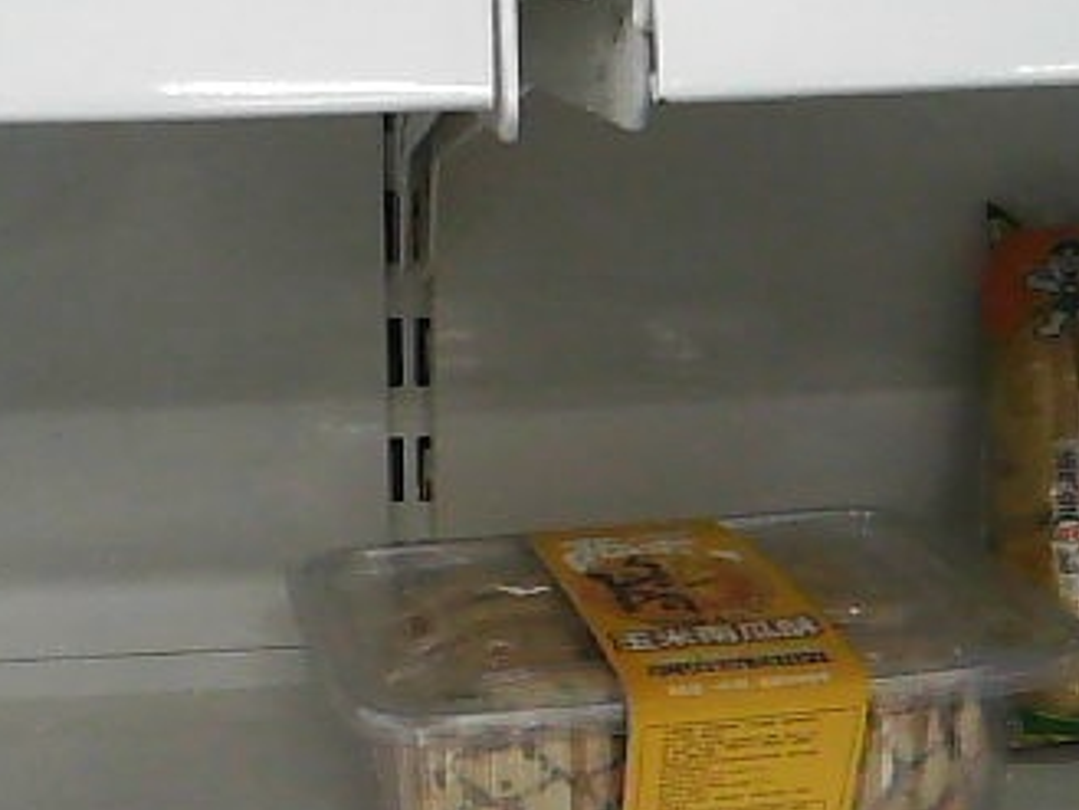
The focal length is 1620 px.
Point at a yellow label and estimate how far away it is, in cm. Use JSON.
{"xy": [742, 687], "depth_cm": 47.9}
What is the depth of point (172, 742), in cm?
65.4
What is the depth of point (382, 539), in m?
0.69
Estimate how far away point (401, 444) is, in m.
0.67
